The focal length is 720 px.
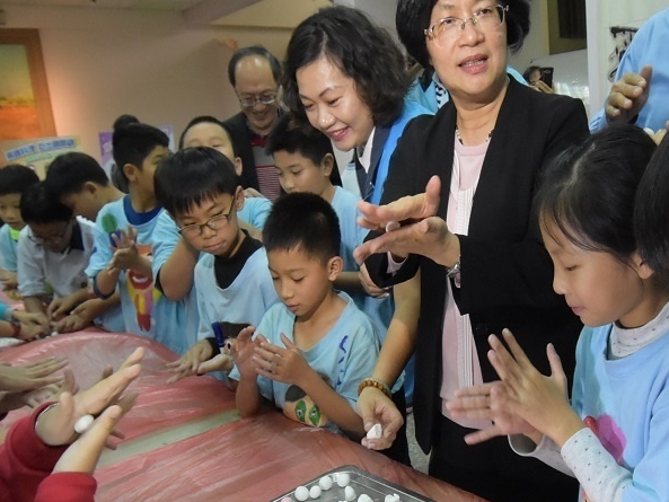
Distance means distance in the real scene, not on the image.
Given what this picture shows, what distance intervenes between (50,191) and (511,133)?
2.58 meters

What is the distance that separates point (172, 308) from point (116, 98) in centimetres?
809

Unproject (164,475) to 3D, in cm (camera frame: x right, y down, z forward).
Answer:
(-36, 48, 159)

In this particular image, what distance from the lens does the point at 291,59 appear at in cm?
186

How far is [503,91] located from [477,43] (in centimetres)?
11

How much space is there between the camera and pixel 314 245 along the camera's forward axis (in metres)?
1.82

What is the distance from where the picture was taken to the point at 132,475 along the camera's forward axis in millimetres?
1616

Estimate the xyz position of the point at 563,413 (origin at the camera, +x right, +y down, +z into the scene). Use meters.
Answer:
(0.34, 0.24, 1.02)

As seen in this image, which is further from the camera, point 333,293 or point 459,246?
point 333,293

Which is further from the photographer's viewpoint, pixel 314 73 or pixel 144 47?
pixel 144 47

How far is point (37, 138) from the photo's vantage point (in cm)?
962

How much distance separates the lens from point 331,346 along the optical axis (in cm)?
181

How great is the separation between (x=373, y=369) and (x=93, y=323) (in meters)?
1.96

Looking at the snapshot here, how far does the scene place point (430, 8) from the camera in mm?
1393

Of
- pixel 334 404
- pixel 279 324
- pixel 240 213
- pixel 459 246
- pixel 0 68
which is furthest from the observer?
pixel 0 68

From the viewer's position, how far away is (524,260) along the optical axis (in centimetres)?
118

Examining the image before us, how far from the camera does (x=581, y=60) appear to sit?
7.07 metres

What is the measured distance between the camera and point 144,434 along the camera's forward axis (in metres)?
1.87

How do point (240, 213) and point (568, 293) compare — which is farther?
point (240, 213)

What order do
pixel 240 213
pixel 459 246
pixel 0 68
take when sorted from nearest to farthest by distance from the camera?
pixel 459 246, pixel 240 213, pixel 0 68

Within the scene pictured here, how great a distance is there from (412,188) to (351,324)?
0.45 metres

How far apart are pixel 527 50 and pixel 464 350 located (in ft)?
24.3

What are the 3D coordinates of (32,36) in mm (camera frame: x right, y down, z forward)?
(-3533, -2537, 9560)
